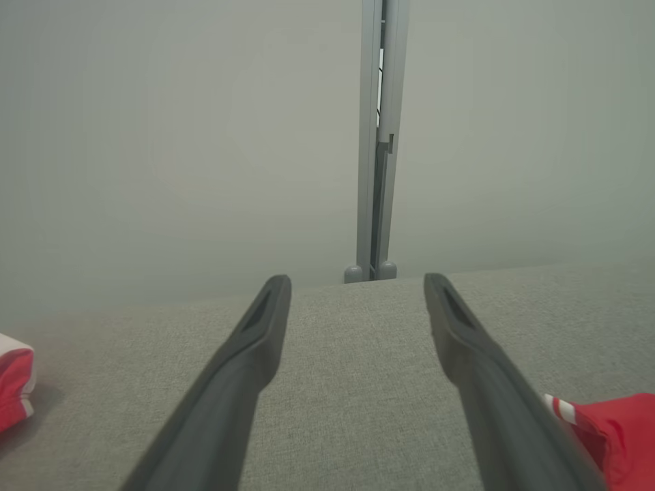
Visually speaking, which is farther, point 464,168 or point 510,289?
point 464,168

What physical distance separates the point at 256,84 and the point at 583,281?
55.6 centimetres

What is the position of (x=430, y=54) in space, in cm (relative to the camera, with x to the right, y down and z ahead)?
(17.5, -32.3, 56.0)

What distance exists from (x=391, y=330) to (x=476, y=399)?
0.837ft

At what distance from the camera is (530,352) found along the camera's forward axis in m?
0.271

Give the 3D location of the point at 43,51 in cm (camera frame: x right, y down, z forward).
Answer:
(-40.6, -27.8, 51.0)

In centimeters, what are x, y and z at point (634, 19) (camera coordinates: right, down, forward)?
(55.9, -41.9, 54.7)

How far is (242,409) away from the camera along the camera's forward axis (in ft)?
0.233

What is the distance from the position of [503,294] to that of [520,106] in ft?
1.399

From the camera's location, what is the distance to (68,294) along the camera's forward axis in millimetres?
673

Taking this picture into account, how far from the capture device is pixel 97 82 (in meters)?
0.532

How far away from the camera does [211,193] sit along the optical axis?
0.617 m

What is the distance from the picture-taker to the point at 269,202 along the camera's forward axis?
63.4 cm

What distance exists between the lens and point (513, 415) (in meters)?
0.056

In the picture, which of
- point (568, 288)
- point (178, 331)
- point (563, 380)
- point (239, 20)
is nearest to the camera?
point (563, 380)

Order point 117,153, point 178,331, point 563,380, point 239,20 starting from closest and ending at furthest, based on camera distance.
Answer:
point 563,380
point 178,331
point 239,20
point 117,153

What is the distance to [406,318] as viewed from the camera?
0.331 m

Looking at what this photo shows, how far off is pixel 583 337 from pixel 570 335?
0.011 metres

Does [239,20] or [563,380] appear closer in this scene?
[563,380]

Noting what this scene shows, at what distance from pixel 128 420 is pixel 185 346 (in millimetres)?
82

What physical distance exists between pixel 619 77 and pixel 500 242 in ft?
1.278

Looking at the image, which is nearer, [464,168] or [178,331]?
[178,331]

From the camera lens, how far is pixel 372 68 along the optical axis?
557mm
